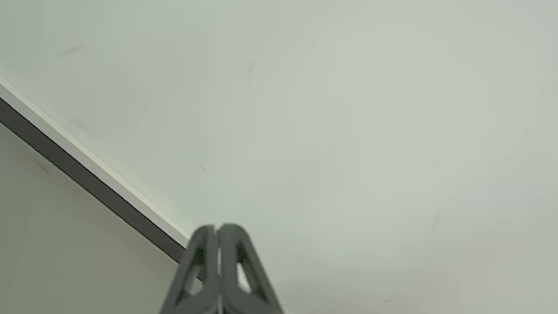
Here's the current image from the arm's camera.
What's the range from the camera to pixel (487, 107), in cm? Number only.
70.3
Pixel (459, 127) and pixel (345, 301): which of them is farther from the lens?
pixel (345, 301)
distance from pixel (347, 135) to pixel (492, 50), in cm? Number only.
22.5
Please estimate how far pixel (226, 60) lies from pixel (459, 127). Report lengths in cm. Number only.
37.4
